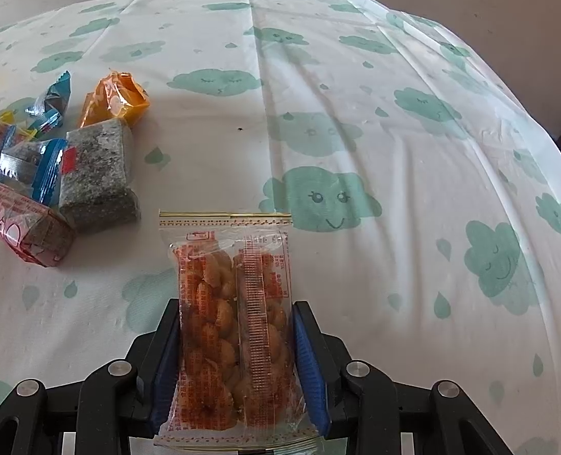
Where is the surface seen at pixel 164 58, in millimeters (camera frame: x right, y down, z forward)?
(-99, -153, 240)

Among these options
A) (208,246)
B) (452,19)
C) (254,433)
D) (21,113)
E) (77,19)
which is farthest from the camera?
(452,19)

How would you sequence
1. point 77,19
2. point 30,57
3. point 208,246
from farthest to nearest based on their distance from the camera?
point 77,19 → point 30,57 → point 208,246

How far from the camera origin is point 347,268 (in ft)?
0.483

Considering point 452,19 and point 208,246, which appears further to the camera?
point 452,19

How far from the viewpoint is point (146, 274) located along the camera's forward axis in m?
0.131

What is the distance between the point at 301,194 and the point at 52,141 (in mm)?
142

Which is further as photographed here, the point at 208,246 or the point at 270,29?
the point at 270,29

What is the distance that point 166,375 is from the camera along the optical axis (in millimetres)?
76

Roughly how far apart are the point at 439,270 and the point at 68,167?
0.198 m

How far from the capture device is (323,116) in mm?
211

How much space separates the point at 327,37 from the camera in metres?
0.302

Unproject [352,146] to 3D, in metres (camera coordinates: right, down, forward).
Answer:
(0.048, -0.052, 0.197)

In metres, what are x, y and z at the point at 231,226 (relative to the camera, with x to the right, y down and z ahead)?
(-0.019, 0.000, 0.124)

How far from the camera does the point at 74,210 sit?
120mm

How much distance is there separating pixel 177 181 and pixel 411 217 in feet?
0.437

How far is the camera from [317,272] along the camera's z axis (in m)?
0.144

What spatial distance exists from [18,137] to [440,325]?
0.857ft

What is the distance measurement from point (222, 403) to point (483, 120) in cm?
32.6

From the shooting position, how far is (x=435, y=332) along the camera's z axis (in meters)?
0.134

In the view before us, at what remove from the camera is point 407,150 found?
0.204 metres

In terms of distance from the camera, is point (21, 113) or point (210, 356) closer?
point (210, 356)

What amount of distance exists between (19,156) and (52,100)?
5.8 cm
